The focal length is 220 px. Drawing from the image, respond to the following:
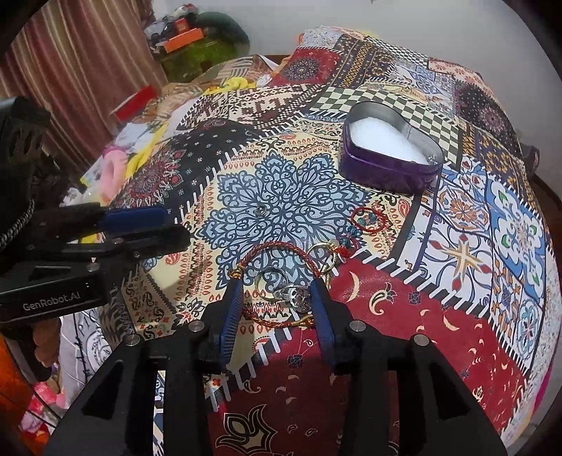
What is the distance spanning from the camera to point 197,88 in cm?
79.0

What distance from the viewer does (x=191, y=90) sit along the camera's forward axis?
2.523ft

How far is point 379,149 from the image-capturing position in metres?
0.15

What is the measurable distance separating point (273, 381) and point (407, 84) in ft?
1.97

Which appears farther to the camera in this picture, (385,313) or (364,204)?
(364,204)

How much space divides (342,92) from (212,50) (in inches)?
59.31

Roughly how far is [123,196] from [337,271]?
0.25 metres

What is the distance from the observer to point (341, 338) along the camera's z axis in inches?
2.81

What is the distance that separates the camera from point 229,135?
22.1 centimetres

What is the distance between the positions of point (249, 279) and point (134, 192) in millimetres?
178

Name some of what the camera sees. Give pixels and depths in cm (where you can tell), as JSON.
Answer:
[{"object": "bed", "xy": [404, 333], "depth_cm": 9.4}, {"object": "open purple heart-shaped tin", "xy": [389, 168], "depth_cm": 14.1}, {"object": "silver ring", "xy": [295, 294]}, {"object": "thin gold hoop", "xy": [321, 257]}, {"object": "red braided cord bracelet", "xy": [270, 245]}, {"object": "small stud", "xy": [260, 209], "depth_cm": 17.7}]

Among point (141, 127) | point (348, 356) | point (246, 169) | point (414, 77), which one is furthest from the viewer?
point (141, 127)

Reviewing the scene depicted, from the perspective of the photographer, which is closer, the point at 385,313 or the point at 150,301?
the point at 385,313

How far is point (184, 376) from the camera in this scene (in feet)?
0.17

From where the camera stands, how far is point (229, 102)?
283 millimetres

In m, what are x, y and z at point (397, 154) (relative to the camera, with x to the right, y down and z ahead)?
(0.105, -0.066, 0.155)

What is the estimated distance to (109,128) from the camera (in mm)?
1173

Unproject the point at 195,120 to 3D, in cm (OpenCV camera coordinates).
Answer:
(-13.5, -19.3, 32.2)
